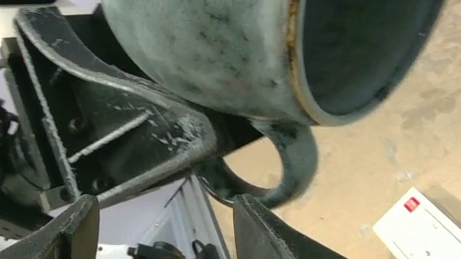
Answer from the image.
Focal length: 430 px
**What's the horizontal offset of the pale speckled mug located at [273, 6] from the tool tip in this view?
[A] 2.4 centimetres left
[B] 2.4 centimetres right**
B

